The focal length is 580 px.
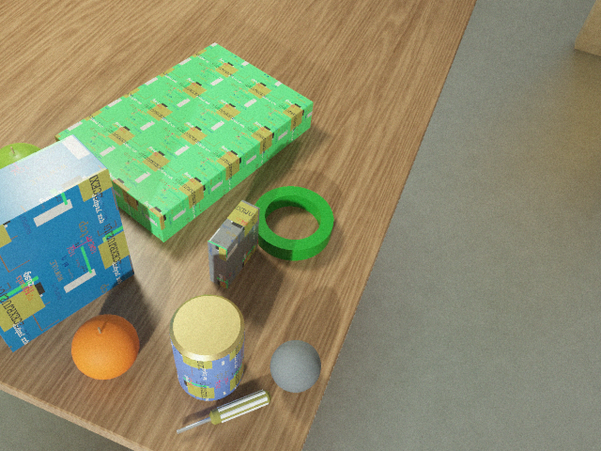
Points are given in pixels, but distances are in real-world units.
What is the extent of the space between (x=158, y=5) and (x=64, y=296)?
65.8 centimetres

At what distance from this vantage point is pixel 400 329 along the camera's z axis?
1650mm

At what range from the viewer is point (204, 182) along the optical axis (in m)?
0.77

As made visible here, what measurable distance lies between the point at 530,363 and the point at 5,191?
1.47m

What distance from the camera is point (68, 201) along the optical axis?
57.1cm

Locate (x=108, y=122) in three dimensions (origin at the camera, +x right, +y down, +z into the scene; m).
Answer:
(-0.269, -0.144, 0.819)

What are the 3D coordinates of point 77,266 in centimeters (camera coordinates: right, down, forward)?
(-24.5, 4.5, 64.3)

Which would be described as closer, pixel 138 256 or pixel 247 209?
pixel 247 209

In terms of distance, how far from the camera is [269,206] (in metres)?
0.80

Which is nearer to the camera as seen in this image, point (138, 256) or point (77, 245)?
point (77, 245)

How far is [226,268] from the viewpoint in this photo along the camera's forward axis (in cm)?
69.5

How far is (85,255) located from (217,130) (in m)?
0.28

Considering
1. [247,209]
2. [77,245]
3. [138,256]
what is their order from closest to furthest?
[77,245] → [247,209] → [138,256]

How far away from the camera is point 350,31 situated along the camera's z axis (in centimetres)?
109.8

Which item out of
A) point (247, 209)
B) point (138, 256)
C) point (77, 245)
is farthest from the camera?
point (138, 256)

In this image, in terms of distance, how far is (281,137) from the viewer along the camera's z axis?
865 mm

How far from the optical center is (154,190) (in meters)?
0.75

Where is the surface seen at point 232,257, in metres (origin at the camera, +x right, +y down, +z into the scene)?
(-0.082, 0.039, 0.697)

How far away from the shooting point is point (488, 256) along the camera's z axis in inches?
72.38

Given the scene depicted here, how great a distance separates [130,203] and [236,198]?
14.5cm

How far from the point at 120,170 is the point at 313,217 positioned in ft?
0.87

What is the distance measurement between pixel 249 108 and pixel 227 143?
0.08 metres
